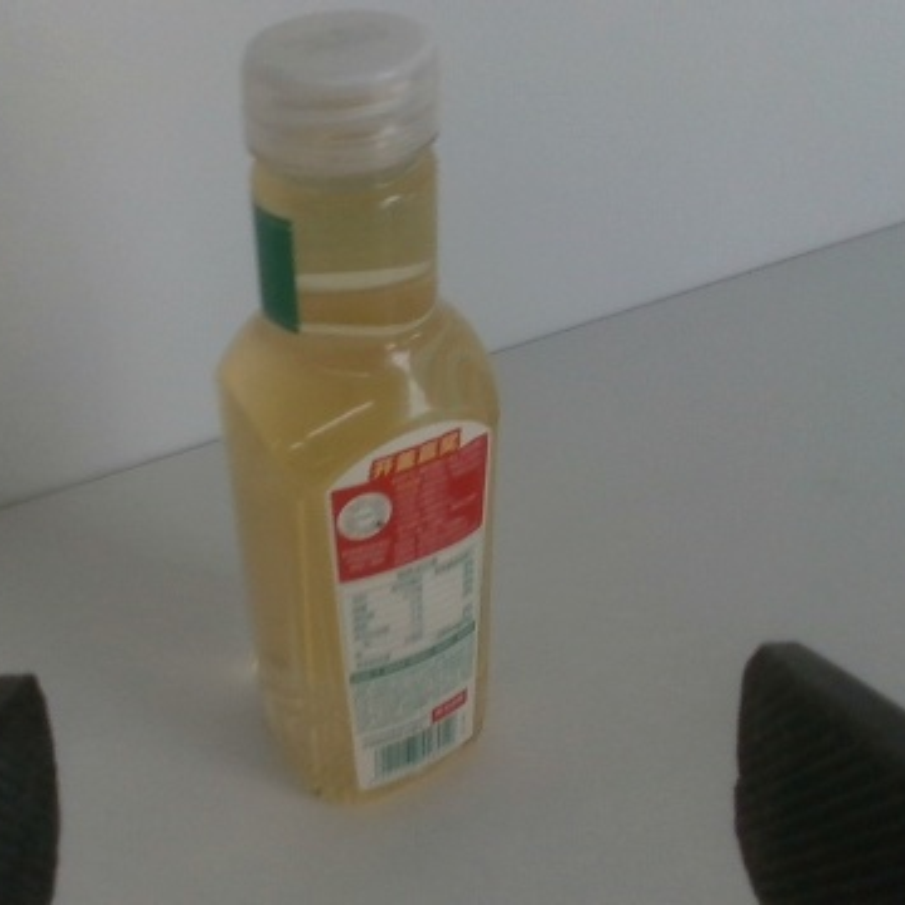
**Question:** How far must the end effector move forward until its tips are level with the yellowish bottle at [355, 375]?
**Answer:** 13.1 centimetres

